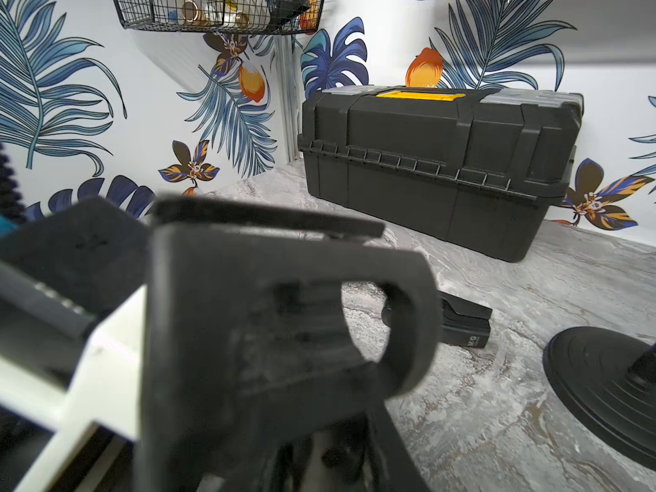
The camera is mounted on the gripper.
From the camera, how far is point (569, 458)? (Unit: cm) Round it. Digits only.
20
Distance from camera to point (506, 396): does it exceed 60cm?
No
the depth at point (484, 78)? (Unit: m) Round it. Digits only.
0.49
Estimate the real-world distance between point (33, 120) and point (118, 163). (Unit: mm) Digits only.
126
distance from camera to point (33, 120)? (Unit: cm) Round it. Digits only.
44
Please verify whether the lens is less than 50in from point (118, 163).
Yes
